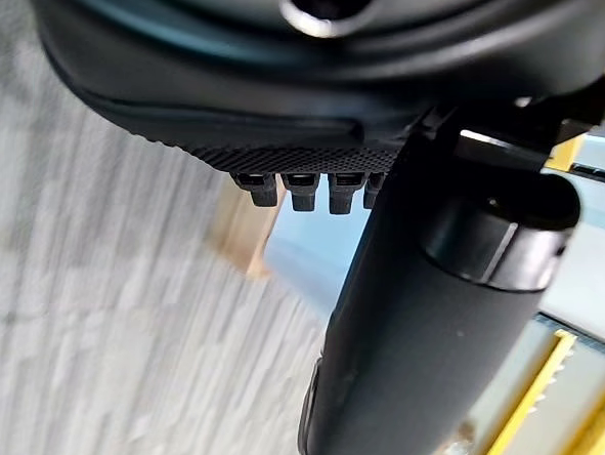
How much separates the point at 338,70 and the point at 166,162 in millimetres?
708

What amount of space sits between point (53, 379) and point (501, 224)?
956 millimetres

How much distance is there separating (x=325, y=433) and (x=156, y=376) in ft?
3.327

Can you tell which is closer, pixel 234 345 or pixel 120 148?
pixel 120 148

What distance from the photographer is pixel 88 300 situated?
699 mm

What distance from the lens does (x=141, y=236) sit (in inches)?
28.16

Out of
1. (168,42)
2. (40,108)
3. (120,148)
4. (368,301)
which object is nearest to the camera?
(168,42)

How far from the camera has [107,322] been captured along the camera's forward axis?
2.464 feet

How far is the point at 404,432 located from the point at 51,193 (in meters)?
0.692

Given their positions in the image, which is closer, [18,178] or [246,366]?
[18,178]

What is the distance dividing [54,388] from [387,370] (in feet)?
3.092

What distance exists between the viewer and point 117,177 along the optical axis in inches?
24.97

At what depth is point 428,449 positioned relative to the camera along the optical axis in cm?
7.9

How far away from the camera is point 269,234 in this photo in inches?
28.85

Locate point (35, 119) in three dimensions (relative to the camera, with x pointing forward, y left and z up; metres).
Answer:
(0.524, 0.422, 0.171)

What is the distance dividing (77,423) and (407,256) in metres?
1.075

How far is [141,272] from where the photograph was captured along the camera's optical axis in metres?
0.753

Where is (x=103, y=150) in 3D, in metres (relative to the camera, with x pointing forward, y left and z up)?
(0.602, 0.363, 0.141)

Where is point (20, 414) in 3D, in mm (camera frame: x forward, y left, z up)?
(705, 617, -411)

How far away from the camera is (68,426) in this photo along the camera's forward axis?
79.7 cm

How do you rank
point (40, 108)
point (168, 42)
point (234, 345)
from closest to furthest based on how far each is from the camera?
point (168, 42), point (40, 108), point (234, 345)

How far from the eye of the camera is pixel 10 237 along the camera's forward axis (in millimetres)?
564

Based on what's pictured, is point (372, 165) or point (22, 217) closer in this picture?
point (372, 165)
